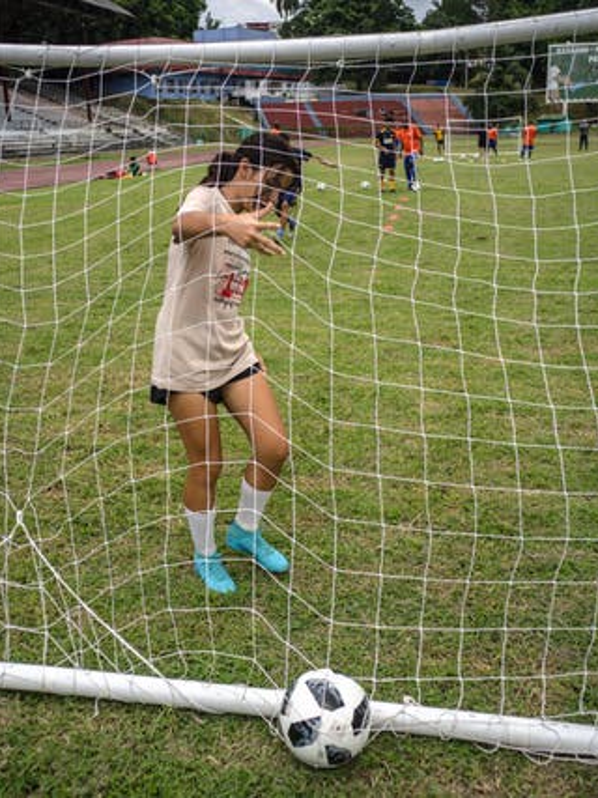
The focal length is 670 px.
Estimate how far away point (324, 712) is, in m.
2.023
